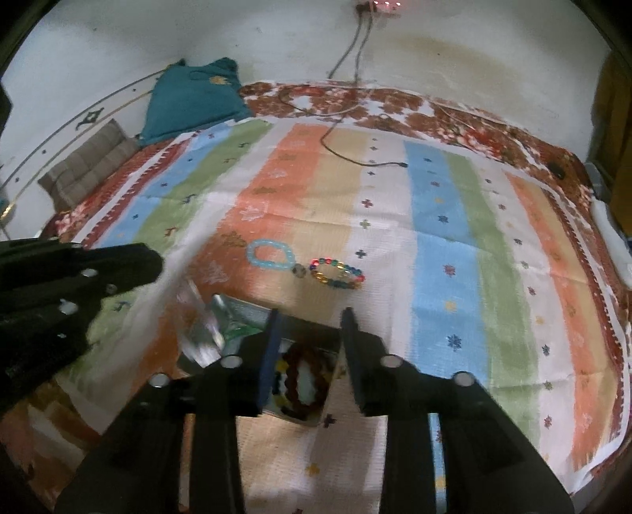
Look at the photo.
1. Can you estimate how far pixel column 207, row 335 is from pixel column 375, row 69 (millimeters)? No need to be exact.
1031 millimeters
2. How far back from the lens is pixel column 207, row 335 (millimeters)? No need to be exact.
230 millimeters
3. How far away from the viewer does pixel column 464, row 433 sit (millimeters)? No need to be exact.
46 millimeters
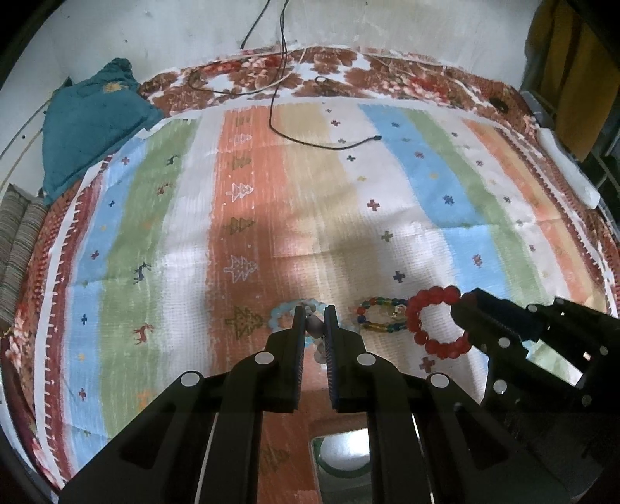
4. Can you estimate how far pixel column 287, row 366 is from pixel column 403, row 197 (millimeters)? No need to be exact.
328 millimeters
5. How far back from the lens is pixel column 345, row 428 (millimeters)? No need to be exact.
158 millimeters
6. How far away from the viewer does pixel column 287, row 366 sit (millimeters)? No need to be exact.
78 millimeters
